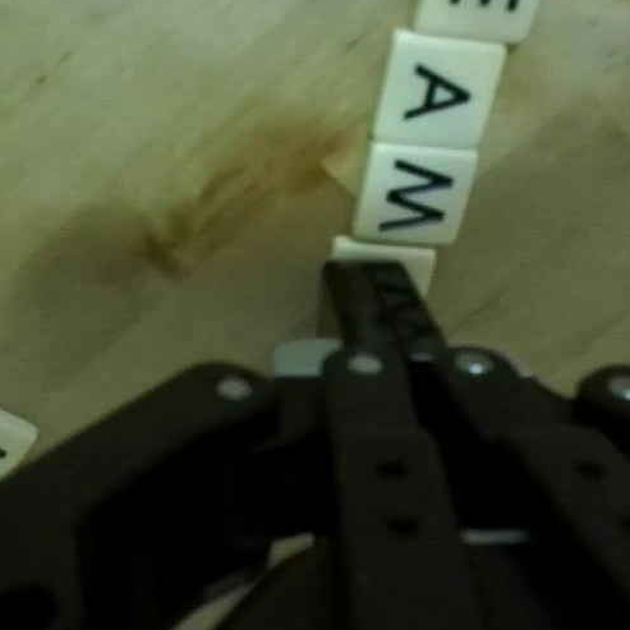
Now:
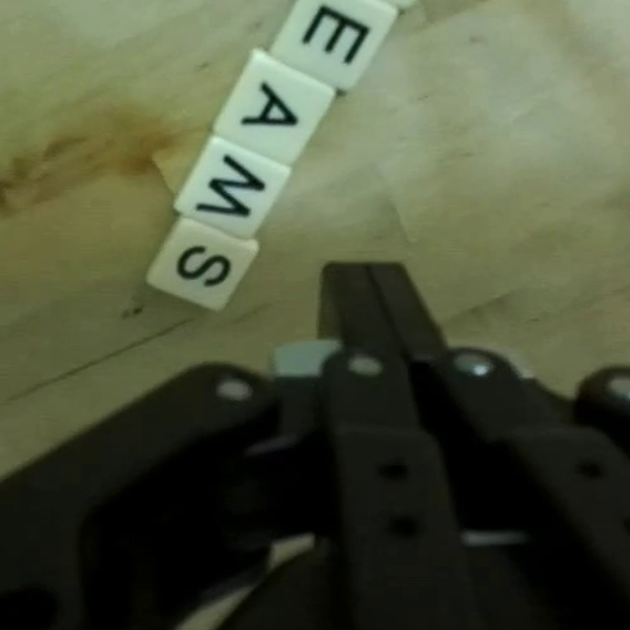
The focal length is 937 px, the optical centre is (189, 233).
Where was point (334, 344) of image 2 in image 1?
on the gripper
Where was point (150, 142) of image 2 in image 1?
[315, 149]
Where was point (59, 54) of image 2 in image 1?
[185, 83]
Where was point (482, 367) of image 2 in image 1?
on the gripper
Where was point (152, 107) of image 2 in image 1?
[306, 109]
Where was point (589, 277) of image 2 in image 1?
out of view
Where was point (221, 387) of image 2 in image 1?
on the gripper
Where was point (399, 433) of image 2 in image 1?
on the gripper
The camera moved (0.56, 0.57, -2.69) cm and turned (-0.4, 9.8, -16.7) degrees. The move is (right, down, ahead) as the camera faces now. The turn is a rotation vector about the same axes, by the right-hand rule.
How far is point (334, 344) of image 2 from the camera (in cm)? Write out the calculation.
Same point in image 1: it moves with the camera, so can't triangulate
Estimated depth ≈ 14.5 cm
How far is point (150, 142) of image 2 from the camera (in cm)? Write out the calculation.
Same point in image 1: (315, 149)
Lens distortion: small
With the camera's turn undone = (315, 149) rotated by (0.4, -9.8, 16.7) degrees = (176, 160)
Disparity in x = 176 - 150 = 26 px
Pixels from centre = 176 - 189 = -13 px
Depth = (focal length * move right - pixels from centre * move ahead) / disparity = (937 * 0.56 - (-13) * (-2.69)) / 26 = (524.72 - 34.97) / 26 = 489.75 / 26 = 18.8 cm
